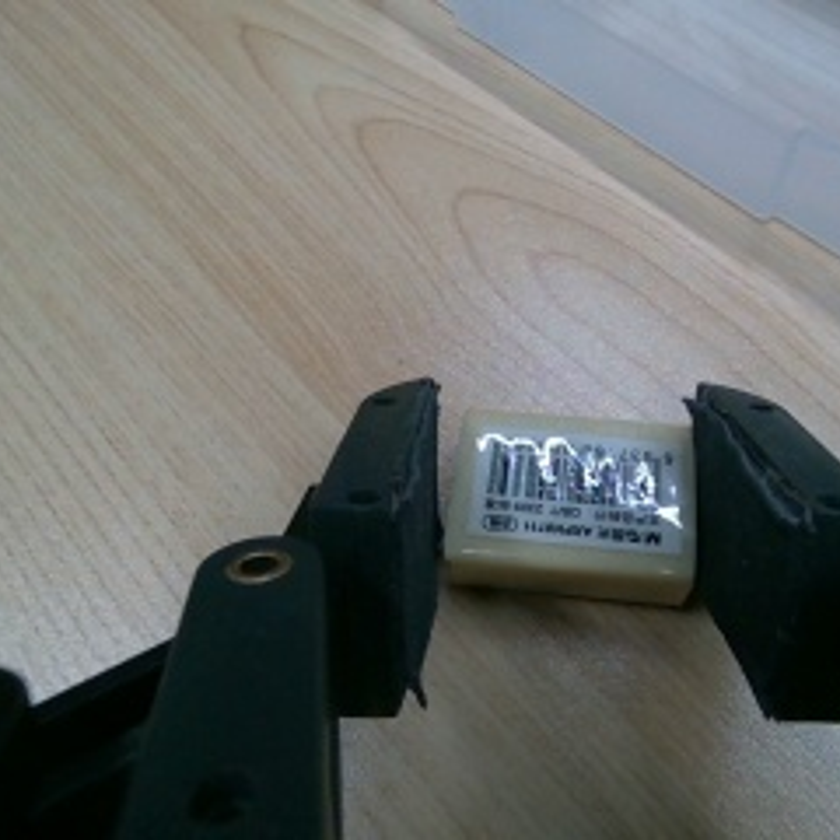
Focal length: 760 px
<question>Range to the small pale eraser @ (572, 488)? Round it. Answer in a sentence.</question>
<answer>That's 9 cm.</answer>
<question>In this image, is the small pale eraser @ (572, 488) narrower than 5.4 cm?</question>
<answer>yes</answer>
